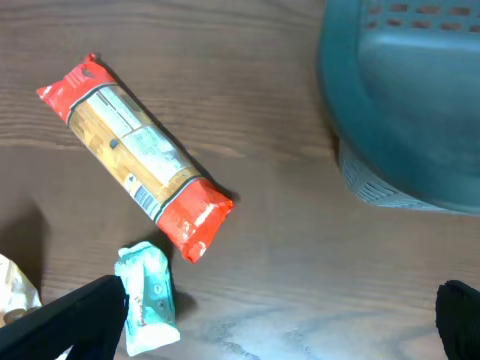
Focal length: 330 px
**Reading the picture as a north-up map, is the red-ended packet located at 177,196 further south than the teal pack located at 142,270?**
no

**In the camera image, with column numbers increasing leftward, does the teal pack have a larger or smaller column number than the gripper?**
larger

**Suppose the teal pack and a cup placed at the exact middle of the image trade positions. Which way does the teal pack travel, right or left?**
right

